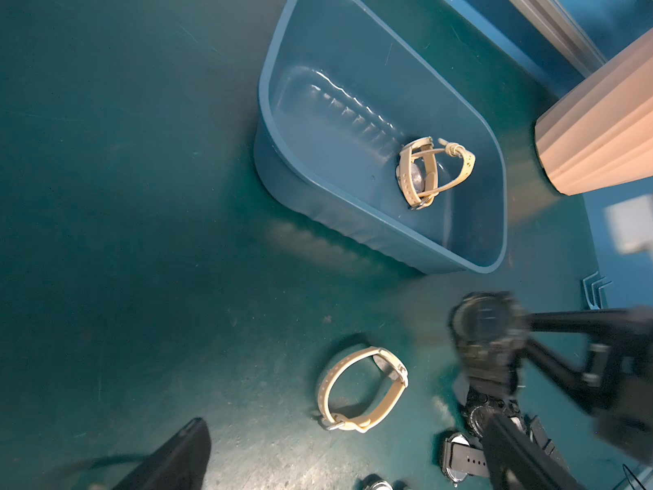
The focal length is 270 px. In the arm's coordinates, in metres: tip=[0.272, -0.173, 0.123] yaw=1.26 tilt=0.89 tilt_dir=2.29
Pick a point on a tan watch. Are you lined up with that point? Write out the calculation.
Tan watch: pixel (385, 359)
Spot straight below the gripper: (260, 378)
Offset right in the image ≈ 0.090 m
Offset up in the image ≈ 0.009 m
Image right, in the arm's axes = (cos(yaw), sin(yaw)) = (cos(1.26), sin(1.26)) = (0.306, 0.952)
Image up, in the arm's axes = (-sin(yaw), cos(yaw)) = (-0.952, 0.306)
Move = offset right · image right + offset up · image up = 0.090 · (0.306, 0.952) + 0.009 · (-0.952, 0.306) = (0.019, 0.088) m
New position = tip + move = (0.272, -0.173) + (0.019, 0.088) = (0.291, -0.085) m
Distance to move = √(0.019² + 0.088²) = 0.090 m
Lined up (within 0.02 m)? 0.090 ≥ 0.02, so no
